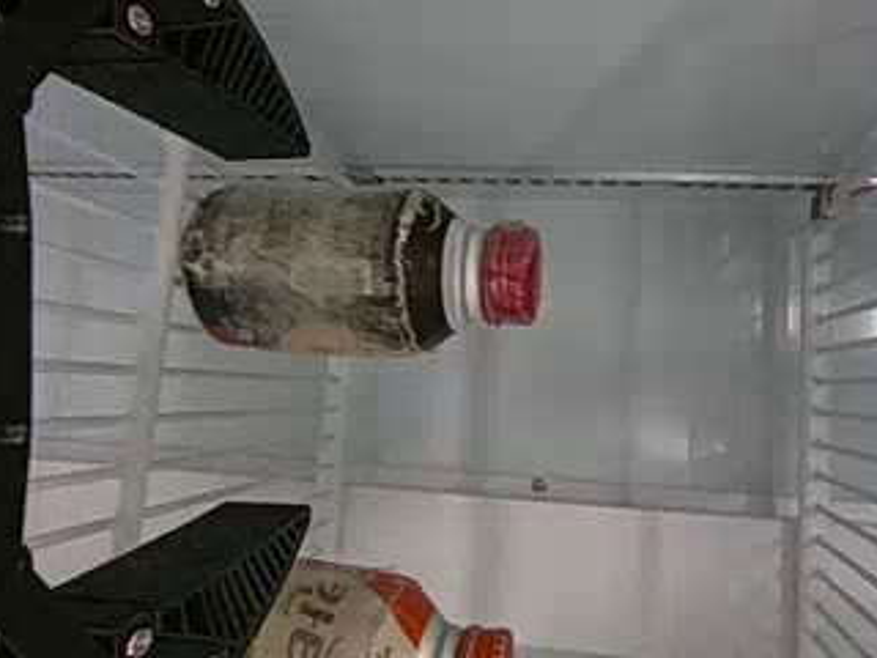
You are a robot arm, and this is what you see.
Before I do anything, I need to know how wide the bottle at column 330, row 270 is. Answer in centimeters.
5.9 centimeters
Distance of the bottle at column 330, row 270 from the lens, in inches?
8.1 inches
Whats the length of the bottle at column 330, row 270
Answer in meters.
0.129 meters
